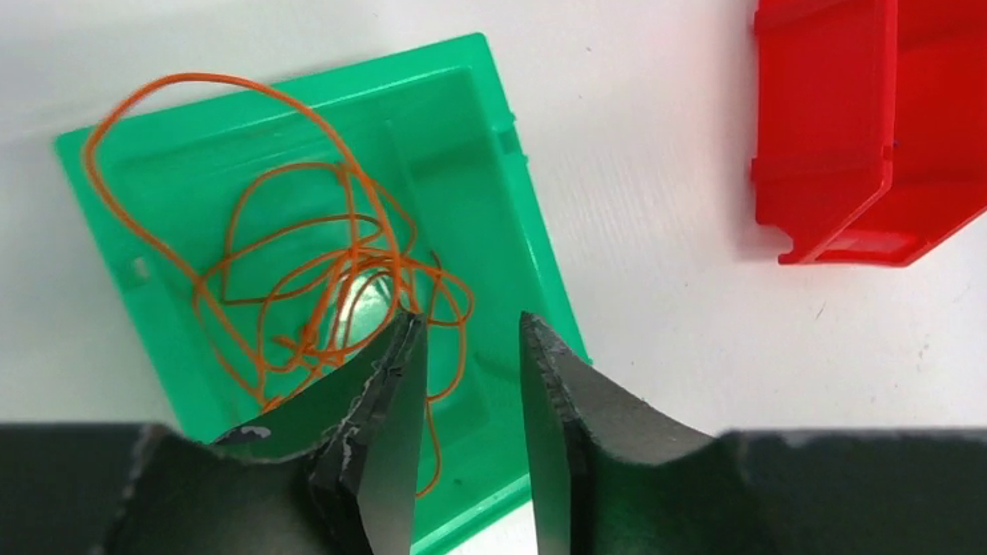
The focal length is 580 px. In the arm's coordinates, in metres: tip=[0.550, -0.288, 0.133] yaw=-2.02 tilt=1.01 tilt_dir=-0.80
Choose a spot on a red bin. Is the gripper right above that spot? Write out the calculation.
Red bin: at (875, 25)
Where the gripper would land: (361, 308)
Gap right in the picture ≈ 0.236 m
Gap up in the picture ≈ 0.139 m
Picture right, in the arm's axes = (cos(yaw), sin(yaw)) = (cos(-2.02), sin(-2.02)) = (-0.434, -0.901)
Picture up, in the arm's axes = (-sin(yaw), cos(yaw)) = (0.901, -0.434)
Move = gap right × picture right + gap up × picture up = 0.236 × (-0.434, -0.901) + 0.139 × (0.901, -0.434) = (0.023, -0.273) m
New position = tip + move = (0.550, -0.288) + (0.023, -0.273) = (0.573, -0.561) m
Length of the move = √(0.023² + (-0.273)²) = 0.274 m
Lined up (within 0.02 m)? 0.274 ≥ 0.02, so no
